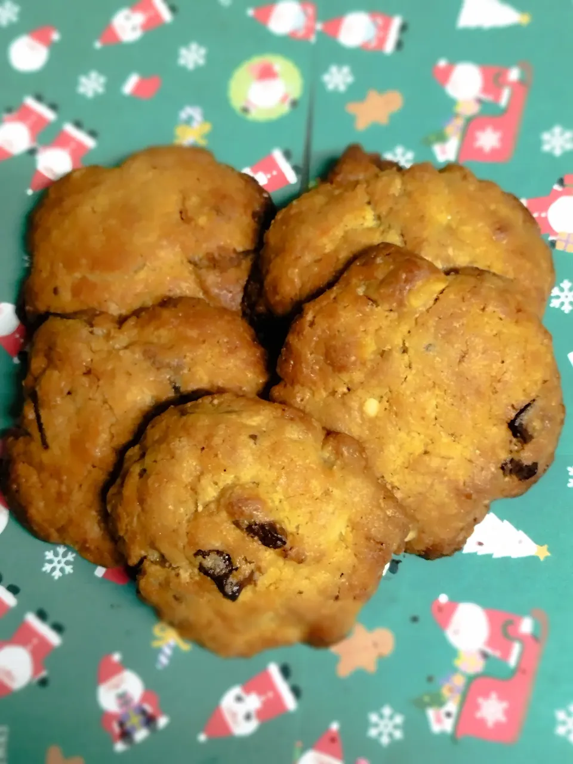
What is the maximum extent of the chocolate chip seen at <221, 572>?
0.013 metres.
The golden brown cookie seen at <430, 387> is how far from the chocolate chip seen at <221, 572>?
0.064 metres.
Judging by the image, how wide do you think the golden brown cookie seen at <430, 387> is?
0.065 metres.
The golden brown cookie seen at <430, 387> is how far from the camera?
0.258 metres.
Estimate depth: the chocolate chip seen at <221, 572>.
0.247 metres.
